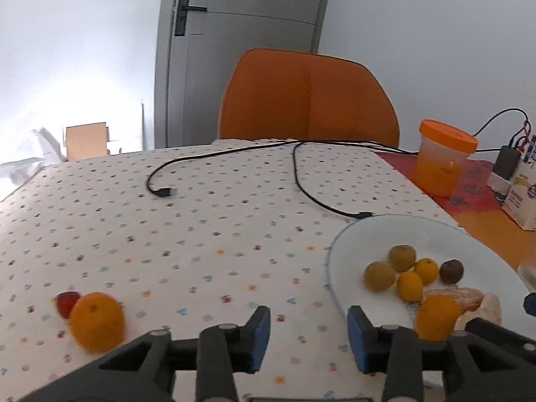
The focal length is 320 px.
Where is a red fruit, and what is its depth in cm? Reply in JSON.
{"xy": [65, 300], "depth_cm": 18.2}
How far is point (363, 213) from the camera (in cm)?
38.2
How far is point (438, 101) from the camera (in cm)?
98.3
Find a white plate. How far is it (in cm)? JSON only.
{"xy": [367, 241], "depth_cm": 29.6}
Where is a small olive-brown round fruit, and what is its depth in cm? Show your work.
Location: (378, 275)
Endpoints: (363, 276), (395, 276)
Apparent span = 395 - 363 = 32 px
True span: about 2.9 cm
Depth = focal length * true span / apparent span = 320 * 2.9 / 32 = 29.0 cm
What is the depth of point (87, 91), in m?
1.177
